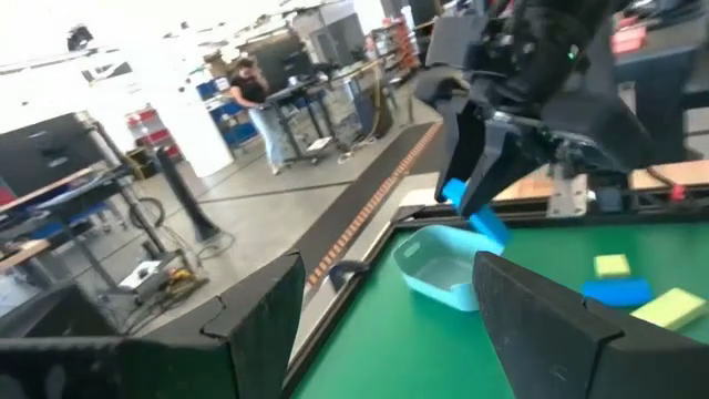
The up/down offset of the yellow block at pixel (678, 306) from the tool axis, in the gripper frame, is 177 mm down.
The along-axis distance from the fingertips to the yellow block at pixel (678, 306) works out to 222 mm.
For alignment with the yellow block at pixel (678, 306), the direction of travel is right.
